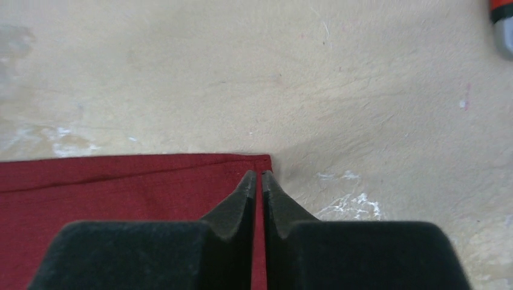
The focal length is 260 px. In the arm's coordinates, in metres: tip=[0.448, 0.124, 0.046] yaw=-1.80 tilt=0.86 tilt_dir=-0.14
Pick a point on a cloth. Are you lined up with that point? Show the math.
Cloth: at (140, 187)
Spot straight below the gripper: (263, 170)
Error right in the image ≈ -0.086 m
Error up in the image ≈ -0.014 m
Image right, in the arm's axes = (cos(yaw), sin(yaw)) = (cos(-1.80), sin(-1.80)) = (-0.227, -0.974)
Image up, in the arm's axes = (-sin(yaw), cos(yaw)) = (0.974, -0.227)
Move = error right × image right + error up × image up = -0.086 × (-0.227, -0.974) + (-0.014) × (0.974, -0.227) = (0.006, 0.087) m
Goal = tip + move = (0.448, 0.124) + (0.006, 0.087) = (0.454, 0.211) m
Distance to move = √(0.006² + 0.087²) = 0.087 m
Lined up (within 0.02 m)? 0.087 ≥ 0.02, so no
